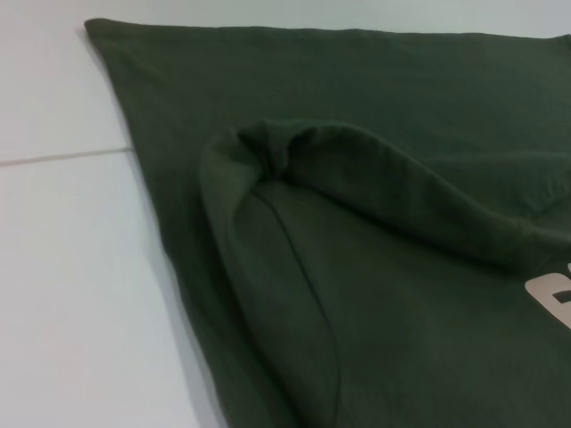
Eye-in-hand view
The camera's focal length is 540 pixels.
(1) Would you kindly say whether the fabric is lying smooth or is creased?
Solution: Creased, with raised folds
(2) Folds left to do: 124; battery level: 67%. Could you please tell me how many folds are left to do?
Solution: There are 124 folds left to do.
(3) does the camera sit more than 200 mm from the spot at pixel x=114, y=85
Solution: yes
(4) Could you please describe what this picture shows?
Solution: A dark green piece of fabric with raised folds and part of a pale print lies on a white surface with a thin seam line.
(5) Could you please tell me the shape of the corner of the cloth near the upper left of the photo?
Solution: A pointed, roughly right-angled corner
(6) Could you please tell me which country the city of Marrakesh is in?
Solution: Morocco
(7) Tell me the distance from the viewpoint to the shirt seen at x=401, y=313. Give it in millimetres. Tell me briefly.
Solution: I'd estimate 258 mm.
